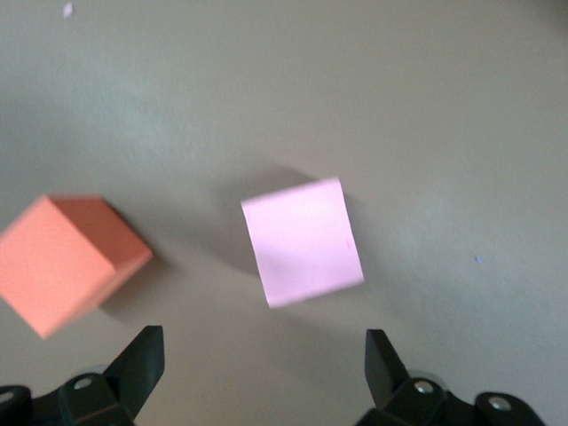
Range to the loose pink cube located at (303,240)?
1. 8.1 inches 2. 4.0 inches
1.
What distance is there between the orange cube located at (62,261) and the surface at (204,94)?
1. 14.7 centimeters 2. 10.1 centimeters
1.
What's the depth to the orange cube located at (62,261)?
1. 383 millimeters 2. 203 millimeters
2.
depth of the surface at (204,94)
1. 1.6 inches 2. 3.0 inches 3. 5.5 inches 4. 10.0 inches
4.
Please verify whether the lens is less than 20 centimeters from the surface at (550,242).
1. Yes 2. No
2.
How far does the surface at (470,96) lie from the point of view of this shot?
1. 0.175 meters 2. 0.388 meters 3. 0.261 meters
3.
